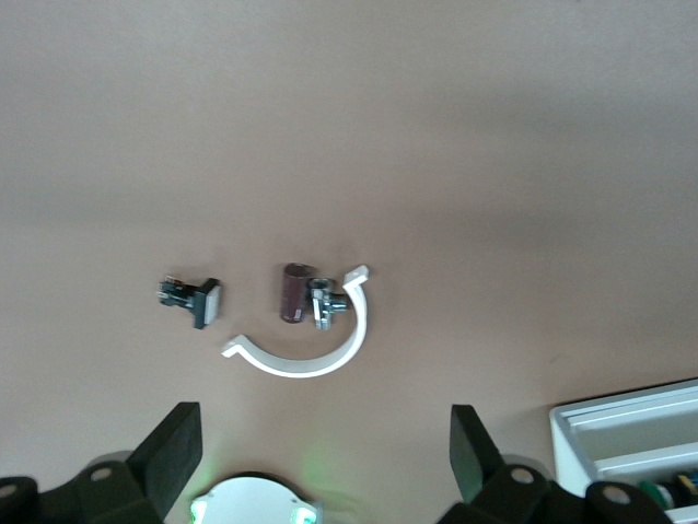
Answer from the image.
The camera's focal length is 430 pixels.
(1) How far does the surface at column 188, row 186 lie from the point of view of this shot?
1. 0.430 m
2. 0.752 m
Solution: 1.
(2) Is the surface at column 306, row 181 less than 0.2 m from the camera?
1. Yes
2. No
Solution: 2.
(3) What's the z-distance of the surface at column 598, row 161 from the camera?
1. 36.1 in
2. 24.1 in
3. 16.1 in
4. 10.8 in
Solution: 3.
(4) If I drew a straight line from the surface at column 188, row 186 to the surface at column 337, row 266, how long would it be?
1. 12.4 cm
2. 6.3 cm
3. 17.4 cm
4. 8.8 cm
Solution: 3.
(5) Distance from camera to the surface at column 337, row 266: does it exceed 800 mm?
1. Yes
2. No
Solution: 2.
